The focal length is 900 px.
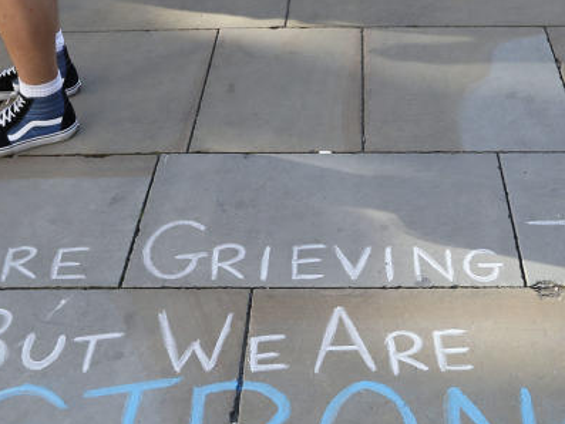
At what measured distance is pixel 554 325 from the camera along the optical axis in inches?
88.5

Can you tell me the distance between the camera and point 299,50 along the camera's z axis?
3.43 m

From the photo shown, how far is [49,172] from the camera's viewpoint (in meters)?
2.88

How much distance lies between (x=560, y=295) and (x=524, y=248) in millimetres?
194

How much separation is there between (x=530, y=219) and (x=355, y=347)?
71 cm

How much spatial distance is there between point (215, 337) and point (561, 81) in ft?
5.43

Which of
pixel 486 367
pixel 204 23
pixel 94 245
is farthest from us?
pixel 204 23

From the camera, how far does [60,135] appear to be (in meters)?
3.00

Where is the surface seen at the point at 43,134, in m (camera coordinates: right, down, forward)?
(-0.79, -0.26, 2.97)

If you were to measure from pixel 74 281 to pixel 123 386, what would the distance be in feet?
1.38

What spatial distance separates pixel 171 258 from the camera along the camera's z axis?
2.51 metres

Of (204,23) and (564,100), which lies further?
(204,23)

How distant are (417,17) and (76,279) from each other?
1.85 meters

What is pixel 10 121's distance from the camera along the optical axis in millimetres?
2946

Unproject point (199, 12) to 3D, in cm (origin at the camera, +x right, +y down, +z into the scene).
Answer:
(-35, -84, 374)

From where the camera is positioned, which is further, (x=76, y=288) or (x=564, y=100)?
(x=564, y=100)

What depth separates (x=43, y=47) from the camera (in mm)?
2846

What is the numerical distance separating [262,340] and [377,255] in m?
0.44

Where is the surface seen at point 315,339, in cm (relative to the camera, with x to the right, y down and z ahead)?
(8, 31, 224)

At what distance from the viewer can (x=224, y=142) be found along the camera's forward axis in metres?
2.96

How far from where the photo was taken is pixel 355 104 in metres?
3.11

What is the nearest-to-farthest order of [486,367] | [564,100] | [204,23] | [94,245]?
[486,367], [94,245], [564,100], [204,23]

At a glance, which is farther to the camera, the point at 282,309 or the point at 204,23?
the point at 204,23
